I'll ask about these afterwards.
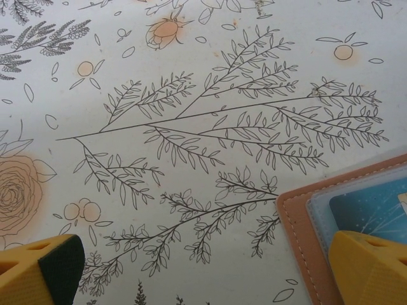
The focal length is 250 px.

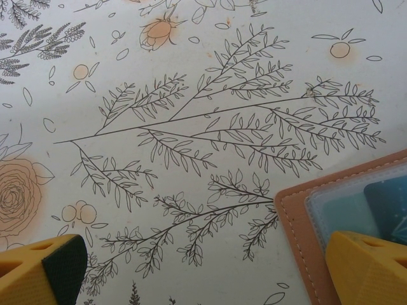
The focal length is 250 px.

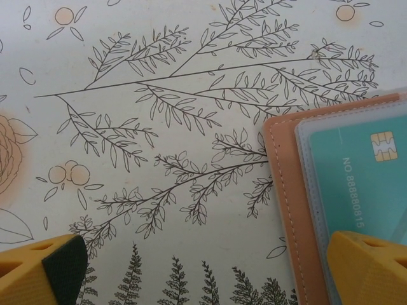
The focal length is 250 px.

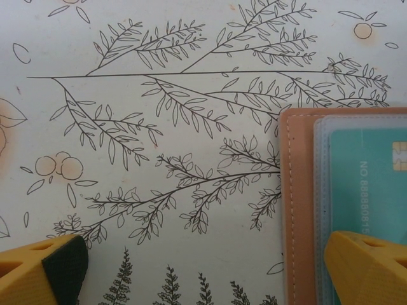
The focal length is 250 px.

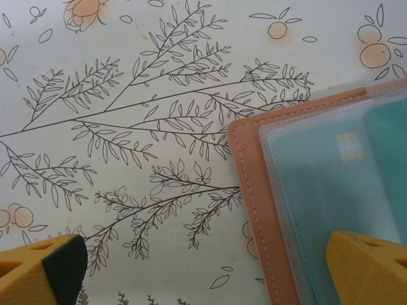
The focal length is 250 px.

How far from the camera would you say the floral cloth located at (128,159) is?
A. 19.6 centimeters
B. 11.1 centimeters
B
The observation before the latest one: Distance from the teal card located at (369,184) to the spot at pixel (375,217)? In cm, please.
1.2 centimeters
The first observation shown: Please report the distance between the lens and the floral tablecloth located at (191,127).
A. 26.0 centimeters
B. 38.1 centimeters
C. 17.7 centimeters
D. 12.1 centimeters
D
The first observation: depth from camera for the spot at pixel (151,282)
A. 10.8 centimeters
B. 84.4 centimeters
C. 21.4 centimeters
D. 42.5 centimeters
A
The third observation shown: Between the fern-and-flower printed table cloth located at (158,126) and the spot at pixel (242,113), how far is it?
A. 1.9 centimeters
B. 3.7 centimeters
B
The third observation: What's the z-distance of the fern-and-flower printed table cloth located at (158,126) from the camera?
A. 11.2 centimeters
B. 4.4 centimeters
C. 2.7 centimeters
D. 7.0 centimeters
A
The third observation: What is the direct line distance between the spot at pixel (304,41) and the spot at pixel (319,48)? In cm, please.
0.7 centimeters
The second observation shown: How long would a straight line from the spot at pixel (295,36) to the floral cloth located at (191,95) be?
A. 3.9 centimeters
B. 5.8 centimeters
B
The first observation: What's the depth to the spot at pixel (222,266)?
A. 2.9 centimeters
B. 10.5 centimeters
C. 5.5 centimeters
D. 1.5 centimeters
B
